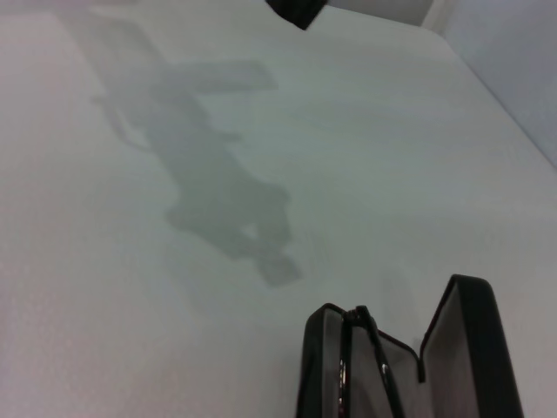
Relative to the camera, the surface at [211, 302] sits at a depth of 288 millimetres.
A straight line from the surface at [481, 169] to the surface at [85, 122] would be 333 millimetres long.
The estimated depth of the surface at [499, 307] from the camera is 354 millimetres.
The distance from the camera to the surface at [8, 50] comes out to 385 millimetres.
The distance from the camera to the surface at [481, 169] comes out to 476 millimetres.
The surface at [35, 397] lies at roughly 226 millimetres from the camera.
